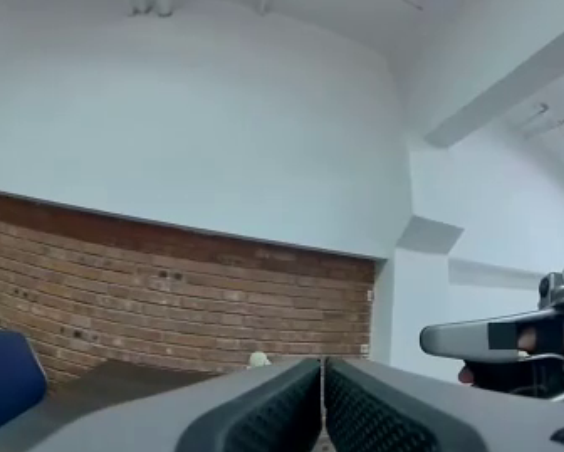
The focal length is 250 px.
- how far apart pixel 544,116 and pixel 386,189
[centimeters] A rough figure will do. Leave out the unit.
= 240
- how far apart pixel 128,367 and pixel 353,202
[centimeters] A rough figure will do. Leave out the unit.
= 149
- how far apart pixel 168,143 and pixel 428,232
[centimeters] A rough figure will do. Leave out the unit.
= 155
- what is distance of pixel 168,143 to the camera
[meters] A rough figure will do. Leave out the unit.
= 1.30
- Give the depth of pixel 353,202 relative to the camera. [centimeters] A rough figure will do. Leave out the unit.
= 147
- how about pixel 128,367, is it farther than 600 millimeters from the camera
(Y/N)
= Y
